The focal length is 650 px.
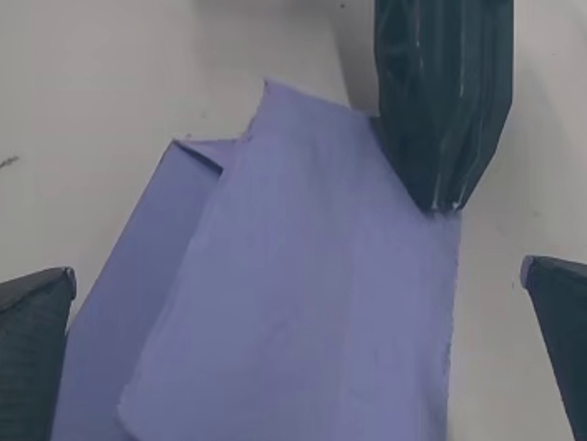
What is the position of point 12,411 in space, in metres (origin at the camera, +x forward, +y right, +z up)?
(0.075, -0.034, -0.023)

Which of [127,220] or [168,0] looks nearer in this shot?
[127,220]

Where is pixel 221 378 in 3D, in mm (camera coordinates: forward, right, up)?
(112, -12, -27)

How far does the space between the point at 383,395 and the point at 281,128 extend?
67 millimetres

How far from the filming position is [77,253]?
0.125 m

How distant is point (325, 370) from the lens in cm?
12.6

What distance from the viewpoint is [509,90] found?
0.164 m

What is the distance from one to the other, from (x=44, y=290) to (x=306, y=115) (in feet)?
0.306

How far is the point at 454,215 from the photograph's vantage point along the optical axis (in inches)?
6.60

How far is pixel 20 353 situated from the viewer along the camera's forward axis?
3.09 inches

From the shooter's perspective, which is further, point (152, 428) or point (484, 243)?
point (484, 243)

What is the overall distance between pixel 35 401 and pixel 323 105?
0.110 m

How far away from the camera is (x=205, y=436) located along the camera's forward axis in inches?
4.13

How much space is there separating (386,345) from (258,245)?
3.4cm

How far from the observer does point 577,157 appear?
0.206m

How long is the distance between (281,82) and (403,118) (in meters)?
0.034

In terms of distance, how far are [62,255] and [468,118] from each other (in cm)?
9.7

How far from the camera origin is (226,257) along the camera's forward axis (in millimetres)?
130

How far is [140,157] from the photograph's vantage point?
144mm

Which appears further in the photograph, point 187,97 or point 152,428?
point 187,97

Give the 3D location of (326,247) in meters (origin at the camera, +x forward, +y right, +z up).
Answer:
(0.143, 0.007, -0.006)
